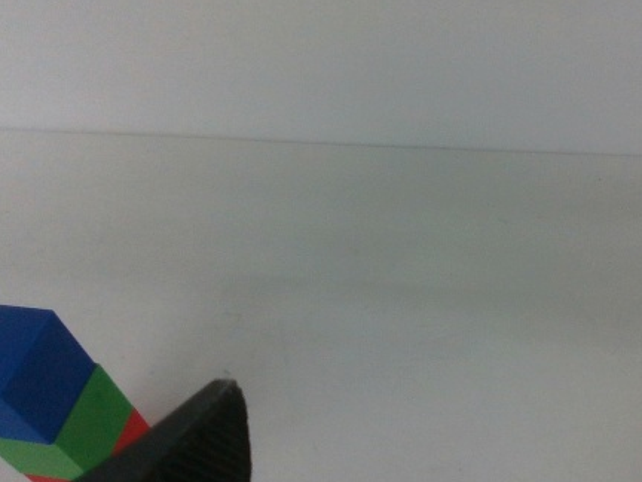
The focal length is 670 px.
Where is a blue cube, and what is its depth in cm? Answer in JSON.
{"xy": [8, 368], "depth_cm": 32.3}
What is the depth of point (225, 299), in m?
0.54
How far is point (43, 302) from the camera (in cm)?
54.2
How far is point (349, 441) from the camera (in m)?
0.46
